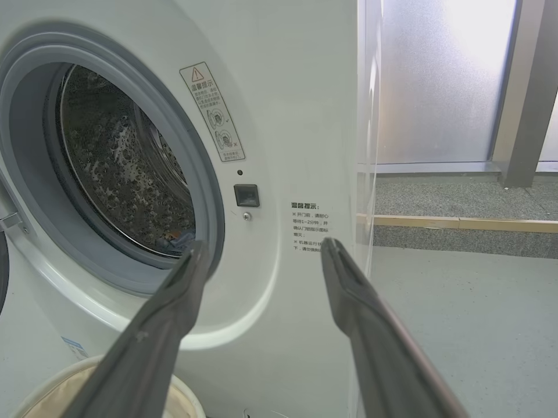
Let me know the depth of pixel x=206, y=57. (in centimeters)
21.2 centimeters

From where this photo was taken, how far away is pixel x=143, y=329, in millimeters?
67 millimeters

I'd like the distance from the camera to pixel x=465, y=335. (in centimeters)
64.6 centimeters

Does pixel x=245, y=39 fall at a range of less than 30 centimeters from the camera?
yep

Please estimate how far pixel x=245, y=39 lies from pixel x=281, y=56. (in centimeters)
2.6 centimeters

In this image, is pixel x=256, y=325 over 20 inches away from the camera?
nope

